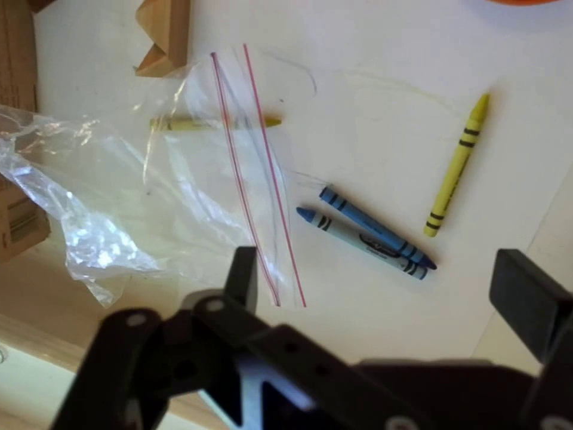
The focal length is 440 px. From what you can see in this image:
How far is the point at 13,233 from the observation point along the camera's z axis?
31.3 centimetres

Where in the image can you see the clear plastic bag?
[144,190]

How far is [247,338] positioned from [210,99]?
198 millimetres

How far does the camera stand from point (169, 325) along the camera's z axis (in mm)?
114

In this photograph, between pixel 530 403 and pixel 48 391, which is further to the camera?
pixel 48 391

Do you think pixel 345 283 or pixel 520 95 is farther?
pixel 345 283

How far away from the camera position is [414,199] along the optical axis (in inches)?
10.13

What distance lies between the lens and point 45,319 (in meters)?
0.346

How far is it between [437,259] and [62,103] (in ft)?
0.869

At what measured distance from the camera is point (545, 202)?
0.237 m

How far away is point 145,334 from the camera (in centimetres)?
10.1

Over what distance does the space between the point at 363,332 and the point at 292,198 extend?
0.365 ft

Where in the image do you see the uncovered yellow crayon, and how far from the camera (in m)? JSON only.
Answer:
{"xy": [455, 170], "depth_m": 0.238}

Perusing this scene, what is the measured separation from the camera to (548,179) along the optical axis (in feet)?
0.760

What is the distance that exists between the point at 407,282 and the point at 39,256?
29.6 cm

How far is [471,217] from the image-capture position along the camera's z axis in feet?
0.828

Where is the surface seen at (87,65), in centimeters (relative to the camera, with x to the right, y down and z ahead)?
(-12.5, -9.4, 27.6)

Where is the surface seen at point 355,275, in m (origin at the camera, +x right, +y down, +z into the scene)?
(0.046, 0.040, 0.291)

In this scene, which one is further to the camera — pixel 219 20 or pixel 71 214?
pixel 71 214
